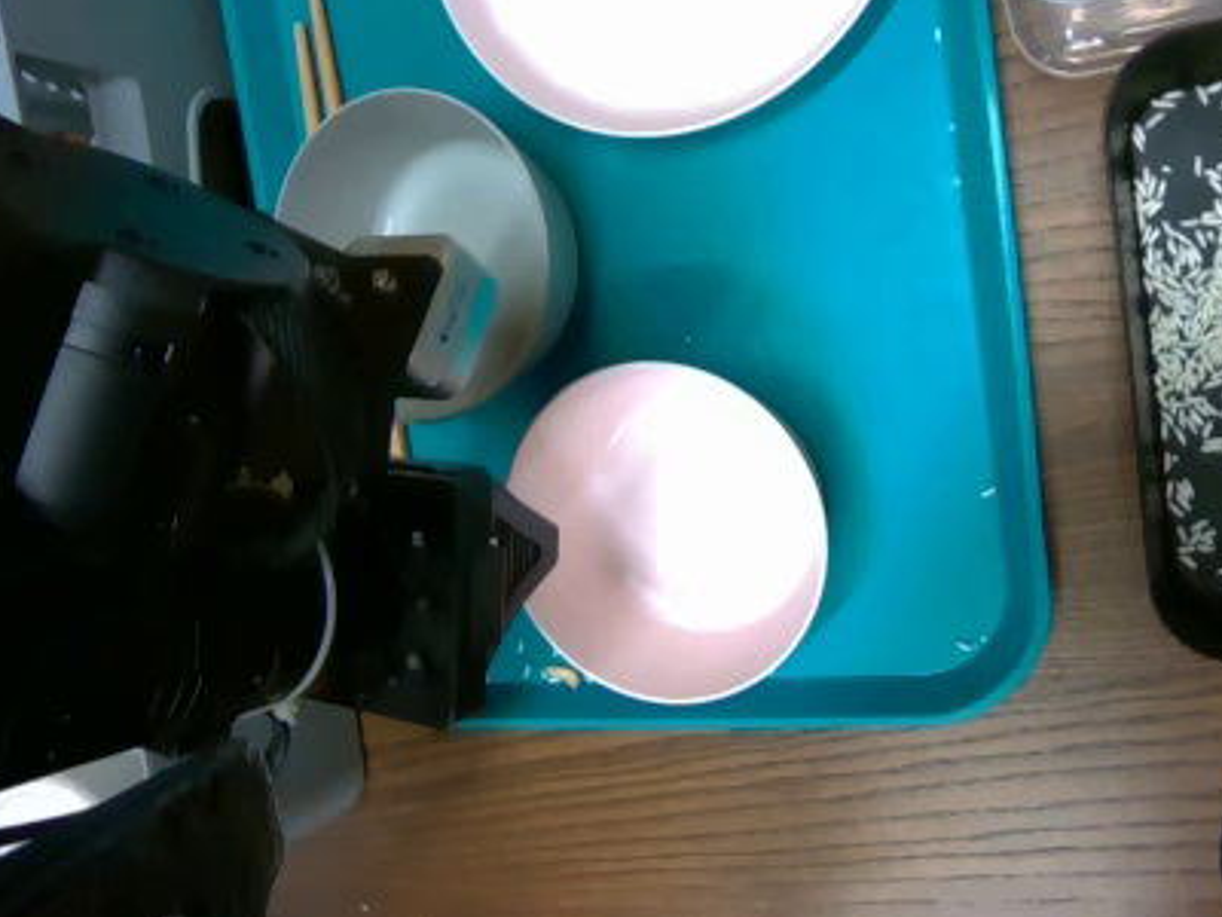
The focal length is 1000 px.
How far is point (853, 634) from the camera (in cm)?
37.1
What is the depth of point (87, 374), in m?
0.155
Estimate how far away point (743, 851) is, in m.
0.403
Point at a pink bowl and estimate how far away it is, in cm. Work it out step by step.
Position in the image: (664, 472)
Edges: (643, 364), (701, 702)
Size in pixels = √((701 - 643)² + (702 - 364)²) = 343 px
Actual size ≈ 11.9 cm
Distance from the camera = focal length · actual size / size in pixels = 1000 · 11.9 / 343 = 34.7 cm
